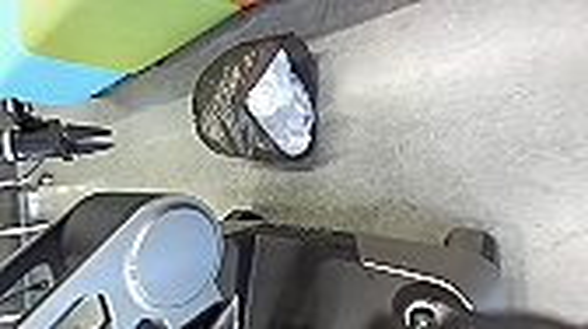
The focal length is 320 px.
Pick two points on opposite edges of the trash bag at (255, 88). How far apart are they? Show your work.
Actual size ≈ 27.2 cm
Opposite edges: (255, 43), (255, 159)
Size in pixels = 159 − 43 = 116 px
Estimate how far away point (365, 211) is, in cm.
75.4
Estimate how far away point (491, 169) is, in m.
0.605
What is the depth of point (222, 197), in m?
1.067
